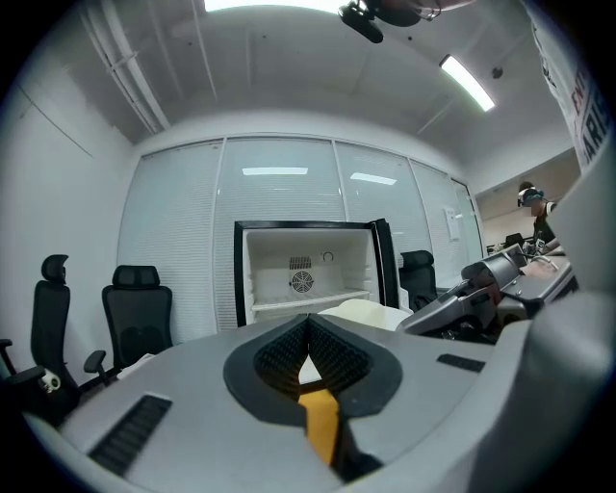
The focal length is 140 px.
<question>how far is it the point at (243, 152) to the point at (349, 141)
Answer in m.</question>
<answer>1.136 meters</answer>
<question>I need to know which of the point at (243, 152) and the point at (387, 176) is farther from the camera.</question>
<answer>the point at (387, 176)</answer>
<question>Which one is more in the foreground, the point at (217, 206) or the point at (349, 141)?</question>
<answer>the point at (217, 206)</answer>
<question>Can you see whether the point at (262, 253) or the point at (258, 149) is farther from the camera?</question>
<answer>the point at (258, 149)</answer>
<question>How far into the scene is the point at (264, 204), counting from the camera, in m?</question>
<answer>1.080 meters</answer>
